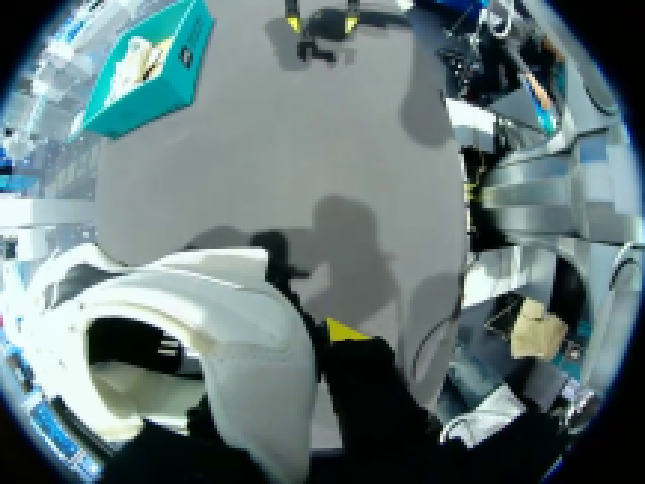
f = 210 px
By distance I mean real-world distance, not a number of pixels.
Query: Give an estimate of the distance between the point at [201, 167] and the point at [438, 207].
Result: The point at [201, 167] and the point at [438, 207] are 50.1 cm apart.
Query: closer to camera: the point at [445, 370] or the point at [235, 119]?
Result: Out of the point at [445, 370] and the point at [235, 119], closest to the camera is the point at [235, 119].
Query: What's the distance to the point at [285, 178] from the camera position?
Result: The image puts the point at [285, 178] at a depth of 38.3 cm.
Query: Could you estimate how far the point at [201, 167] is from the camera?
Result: Seen from the camera, the point at [201, 167] lies at a depth of 37.3 cm.
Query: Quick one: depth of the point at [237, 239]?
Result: The distance from the camera to the point at [237, 239] is 38.9 cm.
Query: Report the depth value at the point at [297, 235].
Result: The estimated depth of the point at [297, 235] from the camera is 39.3 cm.
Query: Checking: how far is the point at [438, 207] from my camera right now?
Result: From the lens, the point at [438, 207] is about 39.7 cm away.
